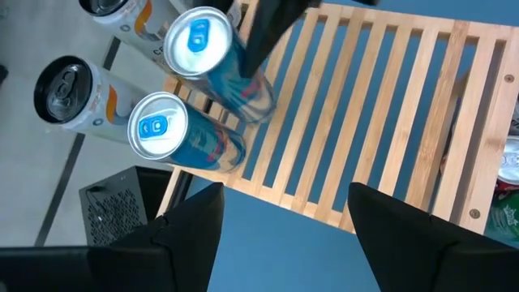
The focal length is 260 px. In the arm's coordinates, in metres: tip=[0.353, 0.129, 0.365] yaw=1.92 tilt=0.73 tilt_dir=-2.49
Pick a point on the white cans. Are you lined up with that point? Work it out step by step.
White cans: at (77, 96)
Where the gripper would land if lowered vertically: (324, 229)
Gap right in the picture ≈ -0.159 m
Gap up in the picture ≈ 0.083 m
Picture right, in the arm's axes = (cos(yaw), sin(yaw)) = (cos(1.92), sin(1.92)) = (-0.342, 0.940)
Picture up, in the arm's axes = (-sin(yaw), cos(yaw)) = (-0.940, -0.342)
Move = gap right · picture right + gap up · picture up = -0.159 · (-0.342, 0.940) + 0.083 · (-0.940, -0.342) = (-0.024, -0.178) m
New position = tip + move = (0.353, 0.129) + (-0.024, -0.178) = (0.329, -0.049) m
Length of the move = √((-0.024)² + (-0.178)²) = 0.180 m
Lined up (within 0.02 m)? 0.180 ≥ 0.02, so no
